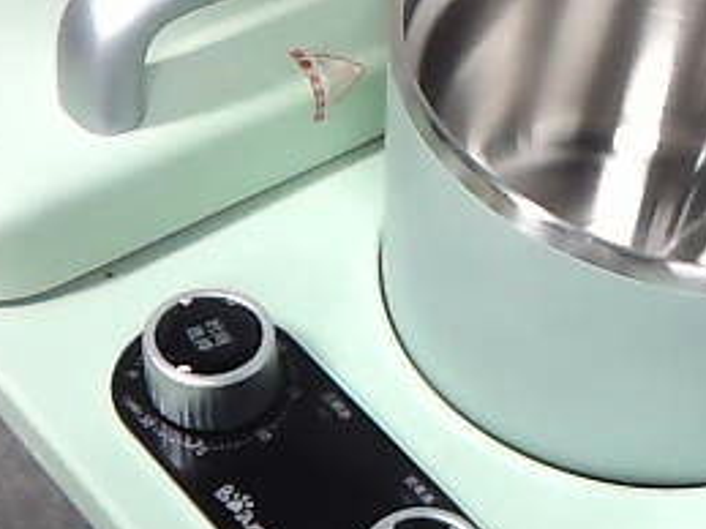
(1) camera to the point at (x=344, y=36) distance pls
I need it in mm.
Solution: 387 millimeters
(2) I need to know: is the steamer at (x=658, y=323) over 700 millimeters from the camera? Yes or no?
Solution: No
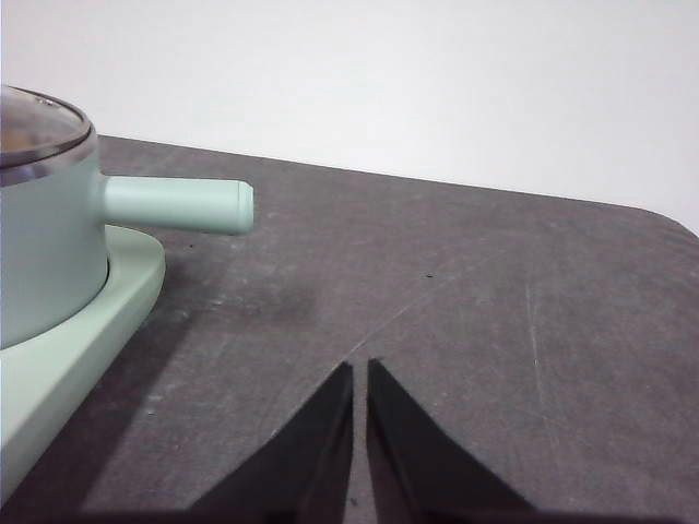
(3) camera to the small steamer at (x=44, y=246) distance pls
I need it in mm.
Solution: 235 millimeters
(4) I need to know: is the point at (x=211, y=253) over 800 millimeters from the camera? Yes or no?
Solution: No
